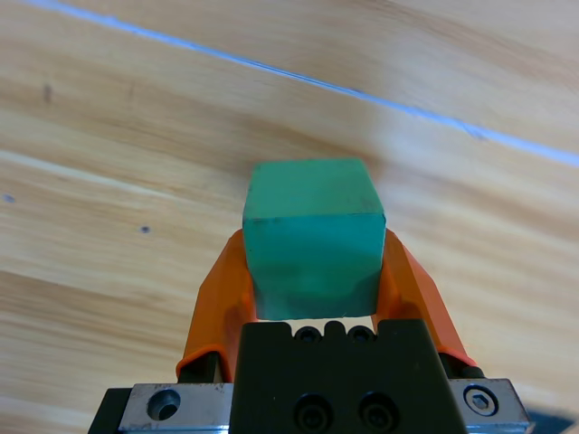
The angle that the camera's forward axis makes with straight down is 32°.
